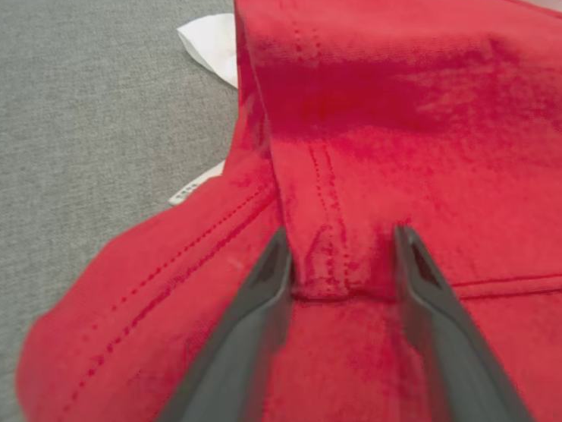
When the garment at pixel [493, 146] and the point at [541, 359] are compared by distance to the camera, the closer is the point at [541, 359].
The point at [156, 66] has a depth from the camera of 17.3cm.
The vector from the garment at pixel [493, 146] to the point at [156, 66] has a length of 14.4cm.
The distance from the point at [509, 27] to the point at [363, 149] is 6.3cm.
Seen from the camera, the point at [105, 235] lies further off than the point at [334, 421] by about 3.4cm.
